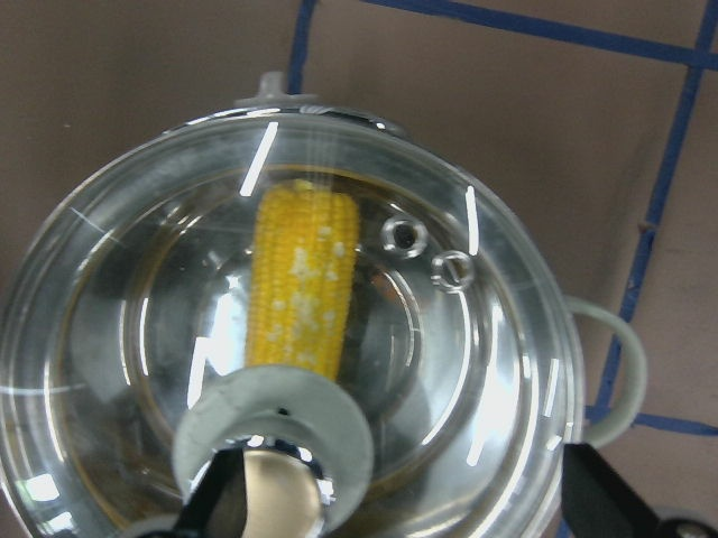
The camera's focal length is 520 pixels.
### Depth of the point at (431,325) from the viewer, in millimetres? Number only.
298

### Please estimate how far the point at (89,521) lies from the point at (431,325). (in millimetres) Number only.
191

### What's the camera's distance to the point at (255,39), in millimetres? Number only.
316

